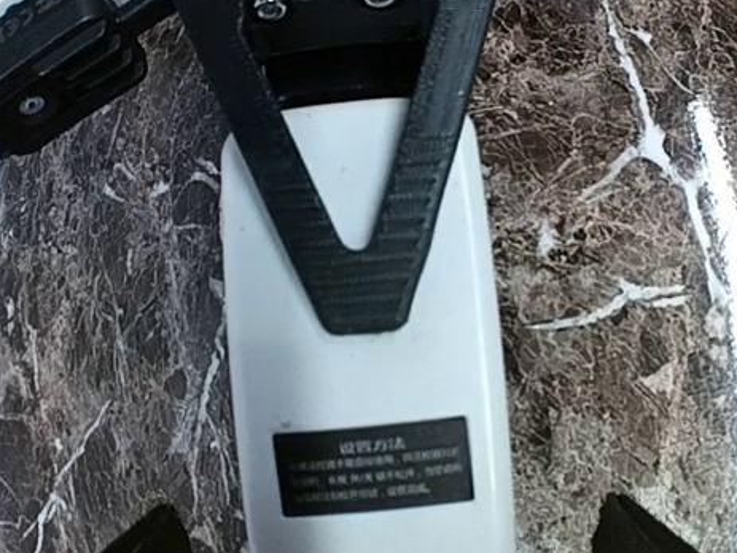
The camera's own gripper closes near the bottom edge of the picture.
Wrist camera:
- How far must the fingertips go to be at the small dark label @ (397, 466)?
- Roughly 0.5 in
